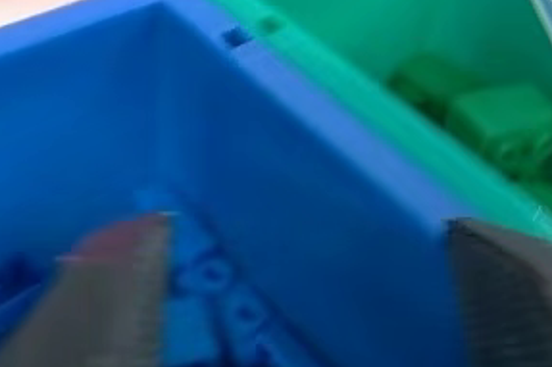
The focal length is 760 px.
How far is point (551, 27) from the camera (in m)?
0.255
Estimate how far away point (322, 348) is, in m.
0.198
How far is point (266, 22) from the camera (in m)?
0.191
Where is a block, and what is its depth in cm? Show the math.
Location: (510, 123)
Endpoints: (470, 93), (551, 154)
Size in pixels = √((551 - 470)² + (154 - 93)²) = 101 px
True size ≈ 3.4 cm
Distance = focal length · true size / size in pixels = 760 · 3.4 / 101 = 25.6 cm
